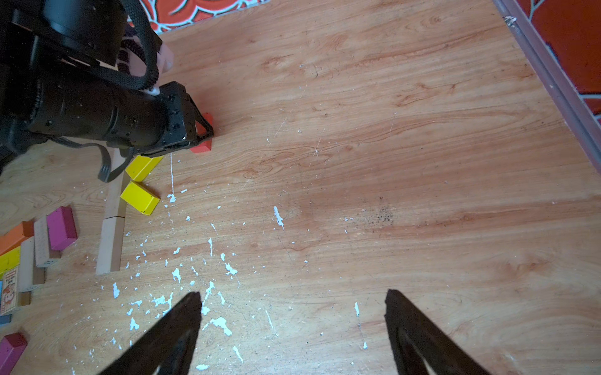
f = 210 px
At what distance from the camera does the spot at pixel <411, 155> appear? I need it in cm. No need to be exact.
Roughly 29 cm.
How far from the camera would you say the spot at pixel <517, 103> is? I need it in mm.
Close to 281 mm.
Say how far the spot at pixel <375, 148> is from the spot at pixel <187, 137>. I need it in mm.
Around 248 mm, point to point.
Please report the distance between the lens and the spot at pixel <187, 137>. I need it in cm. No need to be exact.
That's 25 cm.
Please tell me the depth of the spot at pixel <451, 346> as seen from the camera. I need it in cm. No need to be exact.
Close to 6 cm.
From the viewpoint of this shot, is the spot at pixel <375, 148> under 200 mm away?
nope
